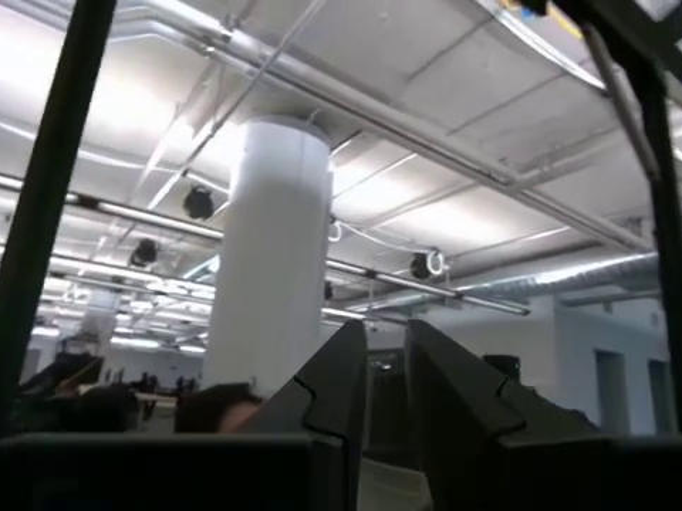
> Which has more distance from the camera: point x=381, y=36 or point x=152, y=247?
point x=152, y=247
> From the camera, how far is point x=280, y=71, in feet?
8 feet
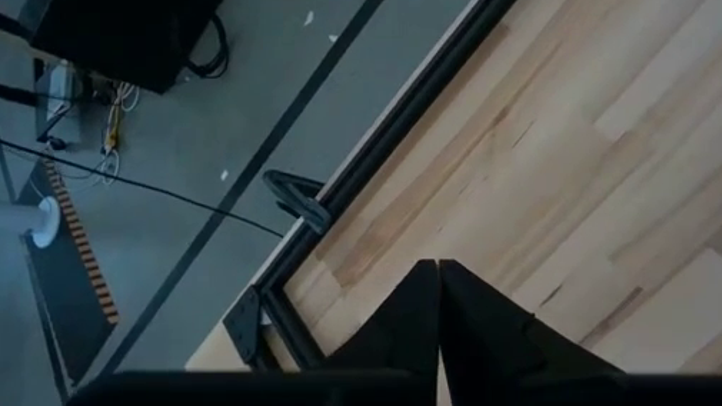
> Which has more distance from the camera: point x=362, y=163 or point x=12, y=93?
point x=12, y=93
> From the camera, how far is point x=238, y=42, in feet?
7 feet
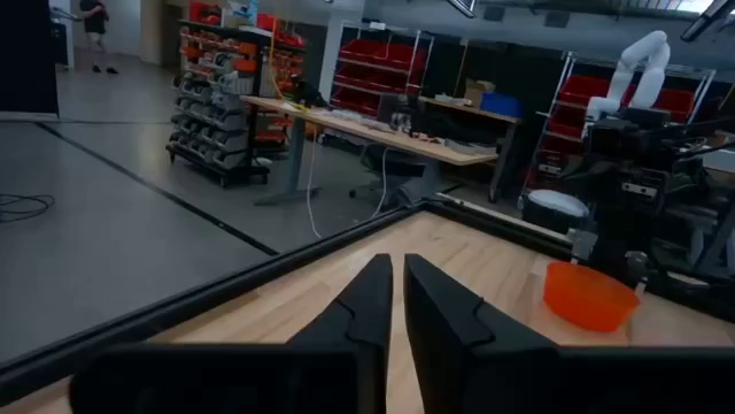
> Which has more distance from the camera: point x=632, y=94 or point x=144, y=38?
point x=144, y=38
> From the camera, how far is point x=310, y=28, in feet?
16 feet
